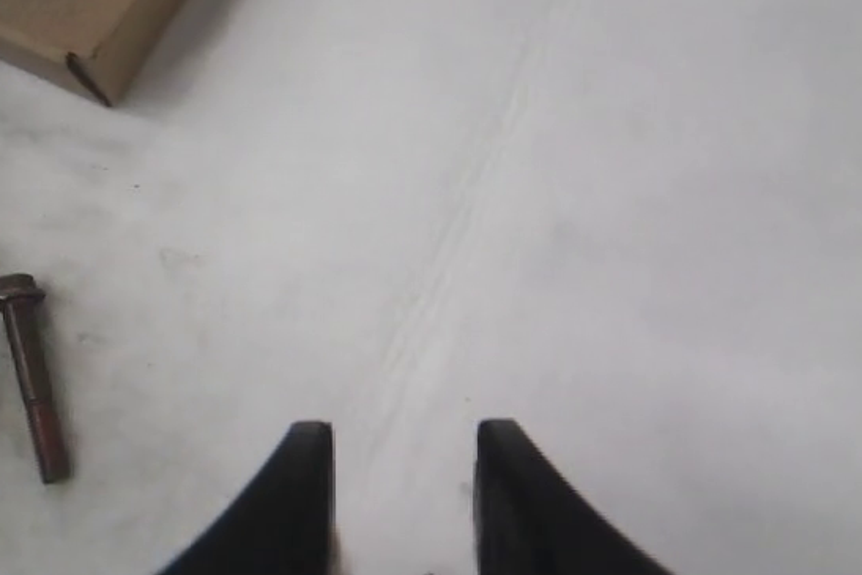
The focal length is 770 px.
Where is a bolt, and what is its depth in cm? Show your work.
Pixel: (14, 295)
Opposite edges: (5, 275), (70, 466)
Span in the image = √((70 - 5)² + (466 - 275)²) = 202 px
Real span ≈ 7.2 cm
Distance from the camera = focal length · real span / span in the image = 770 · 7.2 / 202 = 27.4 cm
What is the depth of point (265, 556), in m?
0.078
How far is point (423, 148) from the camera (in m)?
0.309
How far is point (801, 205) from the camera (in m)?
0.305
